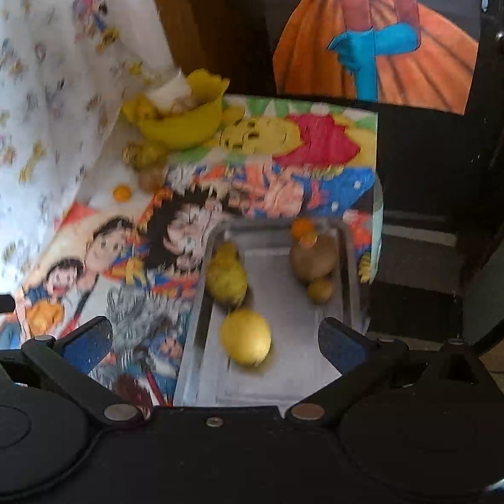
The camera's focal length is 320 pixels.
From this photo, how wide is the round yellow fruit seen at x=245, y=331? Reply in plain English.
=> That'd be about 2.1 inches.
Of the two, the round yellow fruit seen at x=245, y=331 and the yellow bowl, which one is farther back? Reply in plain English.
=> The yellow bowl, I'd say.
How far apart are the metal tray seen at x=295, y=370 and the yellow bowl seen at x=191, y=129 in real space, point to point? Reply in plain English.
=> It comes to 17.4 inches.
